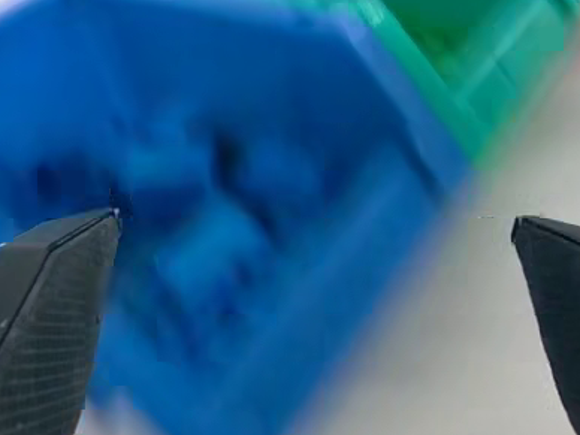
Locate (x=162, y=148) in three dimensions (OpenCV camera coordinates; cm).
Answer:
(-4.8, -2.6, 22.2)

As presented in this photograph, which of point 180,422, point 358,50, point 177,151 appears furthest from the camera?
point 177,151

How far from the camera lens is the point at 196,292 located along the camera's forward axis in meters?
0.197

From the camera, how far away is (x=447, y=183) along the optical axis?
179 mm

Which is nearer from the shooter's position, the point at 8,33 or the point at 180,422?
the point at 180,422

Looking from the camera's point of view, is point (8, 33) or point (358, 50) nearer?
point (358, 50)

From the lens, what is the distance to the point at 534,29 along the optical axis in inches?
8.65

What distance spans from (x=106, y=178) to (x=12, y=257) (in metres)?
0.179

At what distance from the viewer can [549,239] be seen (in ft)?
0.302

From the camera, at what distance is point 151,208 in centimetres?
22.1

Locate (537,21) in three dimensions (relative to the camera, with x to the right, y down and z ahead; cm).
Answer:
(9.4, -7.5, 22.2)

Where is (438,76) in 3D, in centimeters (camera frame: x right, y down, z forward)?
(4.6, -4.4, 18.4)

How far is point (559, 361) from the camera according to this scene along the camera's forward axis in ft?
0.291

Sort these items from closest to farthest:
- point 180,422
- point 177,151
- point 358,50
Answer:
point 180,422 < point 358,50 < point 177,151

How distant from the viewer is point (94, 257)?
9.0cm

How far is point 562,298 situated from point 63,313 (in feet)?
0.230

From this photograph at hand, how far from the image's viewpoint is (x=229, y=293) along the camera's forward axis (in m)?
0.200

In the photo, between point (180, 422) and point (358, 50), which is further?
point (358, 50)

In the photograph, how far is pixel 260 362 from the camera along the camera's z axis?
5.39 inches

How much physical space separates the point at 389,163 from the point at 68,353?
0.395 feet

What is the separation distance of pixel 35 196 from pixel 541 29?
0.214m
